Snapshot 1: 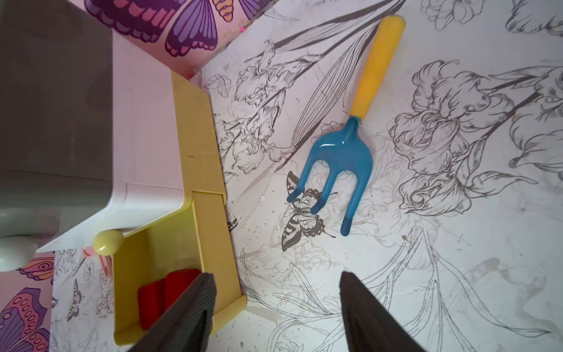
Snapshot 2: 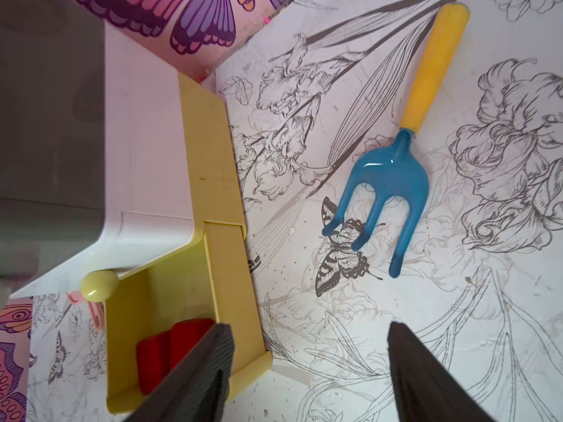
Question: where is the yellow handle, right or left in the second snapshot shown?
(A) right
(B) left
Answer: (A)

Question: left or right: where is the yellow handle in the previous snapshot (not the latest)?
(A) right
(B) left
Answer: (A)

